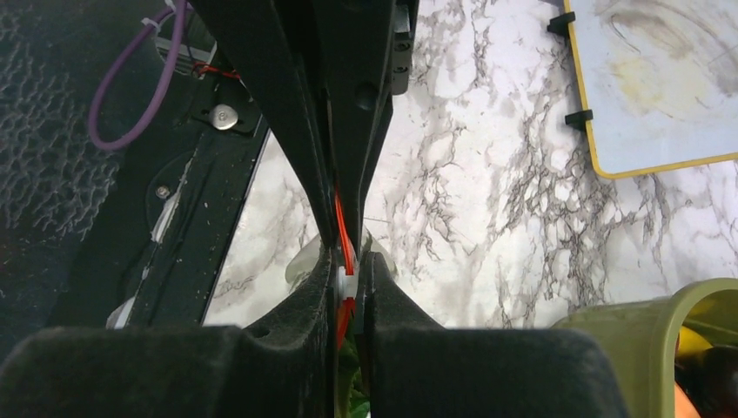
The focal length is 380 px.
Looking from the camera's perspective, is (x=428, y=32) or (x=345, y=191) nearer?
(x=345, y=191)

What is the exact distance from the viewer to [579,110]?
0.506 meters

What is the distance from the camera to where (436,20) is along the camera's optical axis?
1.646 feet

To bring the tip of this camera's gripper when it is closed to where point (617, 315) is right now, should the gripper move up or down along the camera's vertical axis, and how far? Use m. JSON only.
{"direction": "down", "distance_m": 0.072}

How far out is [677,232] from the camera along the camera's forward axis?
48.6cm

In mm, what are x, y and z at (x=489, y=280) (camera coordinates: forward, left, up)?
(420, -131, -77)

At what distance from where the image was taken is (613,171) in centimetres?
44.3

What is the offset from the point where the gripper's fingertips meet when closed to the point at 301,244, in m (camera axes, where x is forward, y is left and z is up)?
(0.243, 0.066, -0.015)

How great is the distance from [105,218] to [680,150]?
23.79 inches

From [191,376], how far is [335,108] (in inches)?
4.07

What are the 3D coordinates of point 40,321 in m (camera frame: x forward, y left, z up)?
(0.329, 0.293, -0.097)

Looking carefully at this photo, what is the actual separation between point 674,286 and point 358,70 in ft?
1.756

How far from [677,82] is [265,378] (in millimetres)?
554

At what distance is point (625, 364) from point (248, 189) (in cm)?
37.0

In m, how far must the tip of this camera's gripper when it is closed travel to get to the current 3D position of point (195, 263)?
0.277

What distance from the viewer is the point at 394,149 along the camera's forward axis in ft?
1.444

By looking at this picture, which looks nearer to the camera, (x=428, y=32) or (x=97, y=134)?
(x=97, y=134)

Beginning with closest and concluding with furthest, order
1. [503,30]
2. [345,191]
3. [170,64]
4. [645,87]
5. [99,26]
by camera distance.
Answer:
[345,191], [170,64], [99,26], [645,87], [503,30]

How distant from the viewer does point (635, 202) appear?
48.6 centimetres

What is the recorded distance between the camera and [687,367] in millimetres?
370

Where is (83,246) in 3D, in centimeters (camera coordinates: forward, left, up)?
(35.1, 27.1, -3.2)

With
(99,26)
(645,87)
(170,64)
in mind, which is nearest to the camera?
(170,64)

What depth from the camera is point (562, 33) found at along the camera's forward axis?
52.9cm

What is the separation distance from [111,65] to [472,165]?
0.416 meters

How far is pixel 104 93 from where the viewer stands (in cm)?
38.9

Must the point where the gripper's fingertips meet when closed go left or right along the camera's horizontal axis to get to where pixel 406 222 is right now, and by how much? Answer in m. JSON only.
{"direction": "right", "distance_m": 0.046}

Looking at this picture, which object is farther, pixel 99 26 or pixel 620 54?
pixel 620 54
